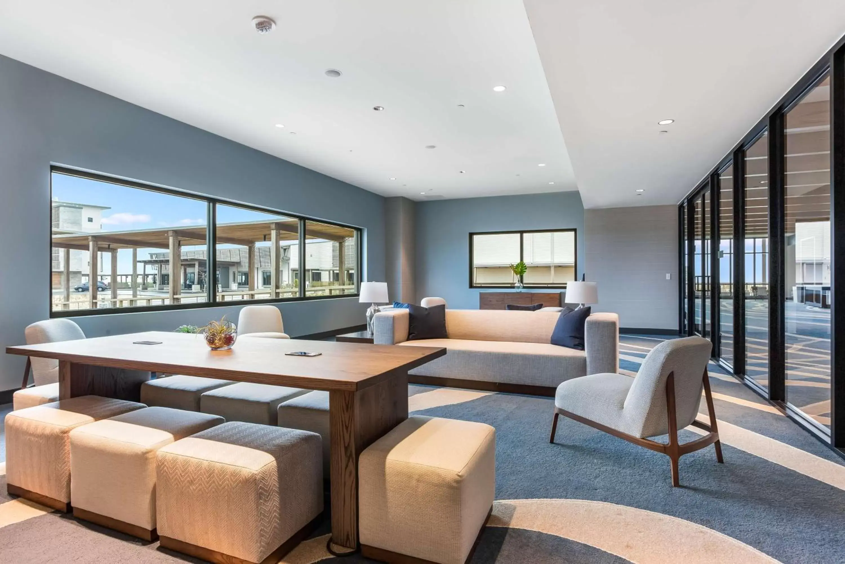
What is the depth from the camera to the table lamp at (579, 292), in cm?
487.1
